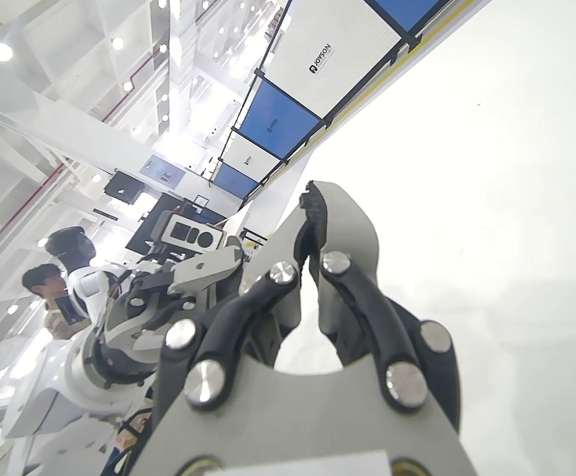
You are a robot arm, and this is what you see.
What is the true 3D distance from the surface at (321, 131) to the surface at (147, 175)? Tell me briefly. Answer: roughly 13.0 feet
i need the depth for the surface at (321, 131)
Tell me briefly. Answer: Roughly 11.1 feet from the viewpoint.
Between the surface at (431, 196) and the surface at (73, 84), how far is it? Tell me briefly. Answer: About 24.9 feet.
